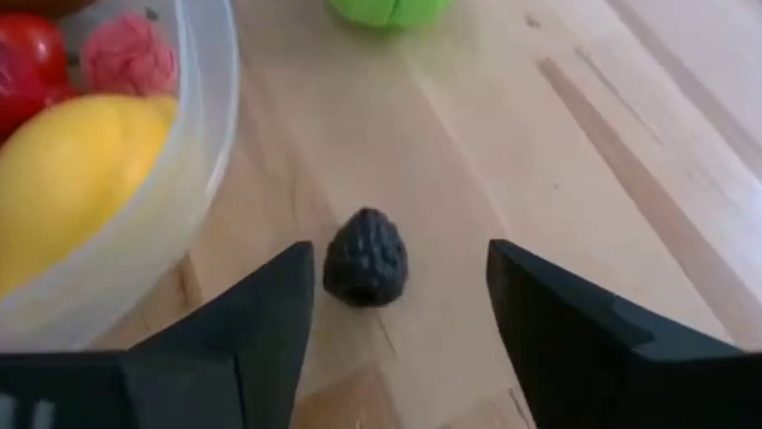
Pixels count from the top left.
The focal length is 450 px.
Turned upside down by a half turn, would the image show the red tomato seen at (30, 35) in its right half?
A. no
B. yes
B.
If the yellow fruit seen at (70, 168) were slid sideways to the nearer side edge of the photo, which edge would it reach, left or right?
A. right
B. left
B.
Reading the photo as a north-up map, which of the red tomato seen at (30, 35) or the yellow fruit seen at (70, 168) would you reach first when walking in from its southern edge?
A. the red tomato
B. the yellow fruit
B.
